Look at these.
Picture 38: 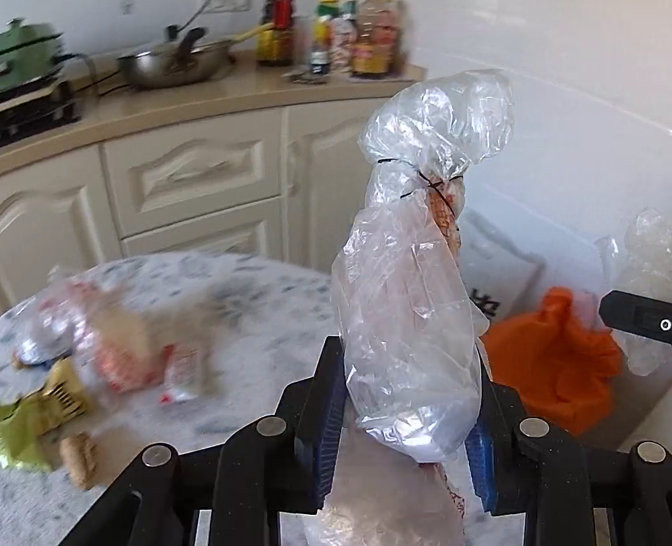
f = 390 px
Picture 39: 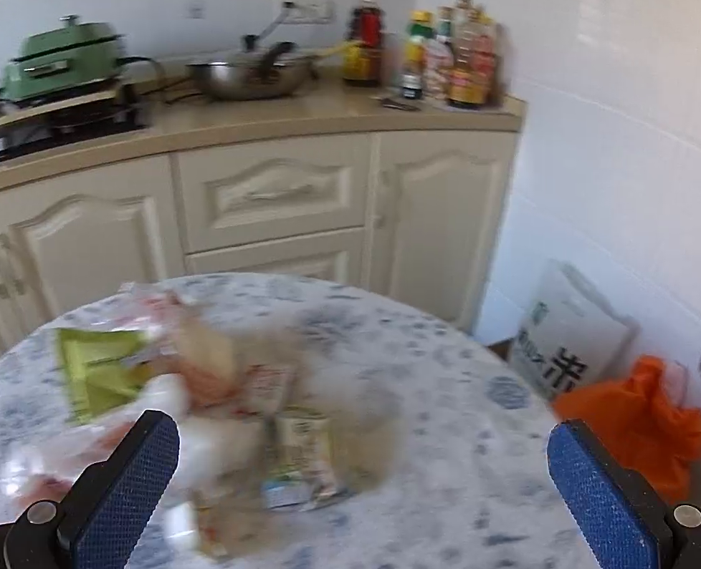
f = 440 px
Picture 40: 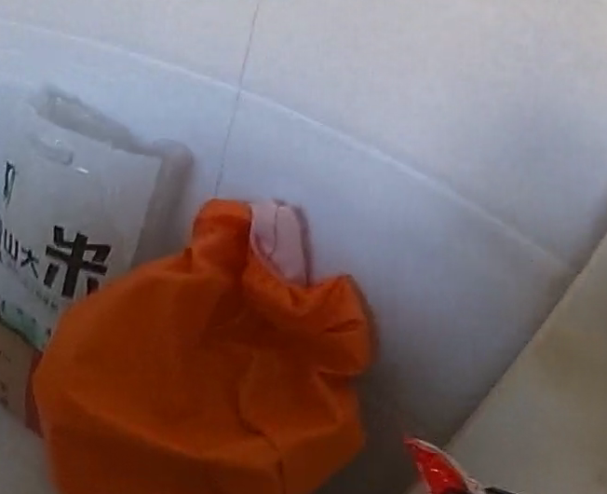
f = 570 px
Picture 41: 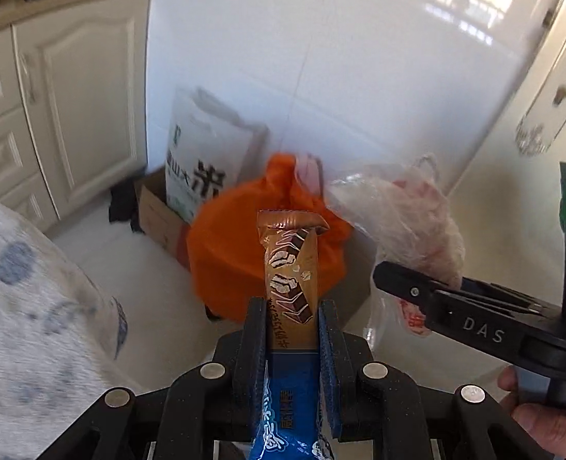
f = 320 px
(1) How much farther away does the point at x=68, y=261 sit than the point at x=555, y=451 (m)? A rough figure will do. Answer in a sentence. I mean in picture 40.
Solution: Relative to the camera, the point at x=68, y=261 is deeper than the point at x=555, y=451 by 0.20 metres.
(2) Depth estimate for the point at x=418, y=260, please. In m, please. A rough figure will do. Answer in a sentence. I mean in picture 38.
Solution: The point at x=418, y=260 appears at a camera distance of 0.10 metres.
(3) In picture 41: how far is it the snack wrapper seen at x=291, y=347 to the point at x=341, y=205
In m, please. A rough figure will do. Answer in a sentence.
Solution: The direct distance between the snack wrapper seen at x=291, y=347 and the point at x=341, y=205 works out to 0.08 metres.
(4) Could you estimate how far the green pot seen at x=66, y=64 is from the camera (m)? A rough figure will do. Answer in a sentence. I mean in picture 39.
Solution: The camera sees the green pot seen at x=66, y=64 at a depth of 0.65 metres.
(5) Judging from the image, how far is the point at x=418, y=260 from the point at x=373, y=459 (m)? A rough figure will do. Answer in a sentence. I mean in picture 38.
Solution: The straight-line distance between the point at x=418, y=260 and the point at x=373, y=459 is 0.06 metres.
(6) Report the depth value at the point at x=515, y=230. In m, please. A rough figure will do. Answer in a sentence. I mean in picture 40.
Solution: Relative to the camera, the point at x=515, y=230 sits at a depth of 0.55 metres.
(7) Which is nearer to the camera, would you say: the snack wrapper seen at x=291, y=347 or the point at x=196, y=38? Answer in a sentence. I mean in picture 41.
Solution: Looking at the snack wrapper seen at x=291, y=347 and the point at x=196, y=38, the camera sits closer to the snack wrapper seen at x=291, y=347.
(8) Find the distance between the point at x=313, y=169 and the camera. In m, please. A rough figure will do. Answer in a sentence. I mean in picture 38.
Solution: From the lens, the point at x=313, y=169 is about 0.96 metres away.
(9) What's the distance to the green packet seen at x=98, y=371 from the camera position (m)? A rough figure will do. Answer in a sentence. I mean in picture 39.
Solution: The green packet seen at x=98, y=371 has a depth from the camera of 0.28 metres.
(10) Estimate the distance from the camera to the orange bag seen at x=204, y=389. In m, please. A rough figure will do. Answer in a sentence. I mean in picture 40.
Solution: The depth of the orange bag seen at x=204, y=389 is 0.59 metres.
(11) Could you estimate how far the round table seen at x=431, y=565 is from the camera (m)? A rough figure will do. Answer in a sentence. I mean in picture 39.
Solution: In camera coordinates, the round table seen at x=431, y=565 has a depth of 0.24 metres.
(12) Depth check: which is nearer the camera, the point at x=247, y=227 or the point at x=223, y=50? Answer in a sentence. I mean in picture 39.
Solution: In the depth comparison of the point at x=247, y=227 and the point at x=223, y=50, the closer one is the point at x=247, y=227.
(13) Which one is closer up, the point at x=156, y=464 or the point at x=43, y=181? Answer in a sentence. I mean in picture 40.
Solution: From the camera's viewpoint, the closer of the point at x=156, y=464 and the point at x=43, y=181 is the point at x=156, y=464.
